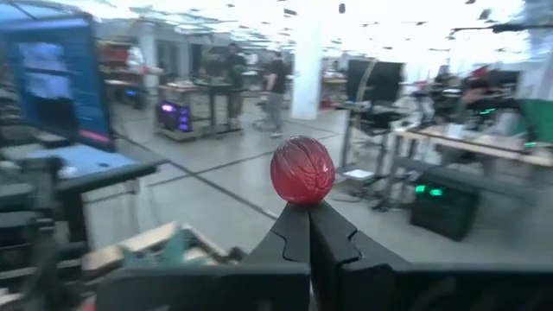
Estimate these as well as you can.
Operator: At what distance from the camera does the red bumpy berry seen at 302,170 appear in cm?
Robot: 10 cm
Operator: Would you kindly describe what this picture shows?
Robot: A dark gripper holds a rounded red object with a bumpy surface at its tip, in front of a blurry indoor workspace with desks, screens, computers and people.
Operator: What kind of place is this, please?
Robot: A large, bright workshop or lab
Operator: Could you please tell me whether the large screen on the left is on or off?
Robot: It is on
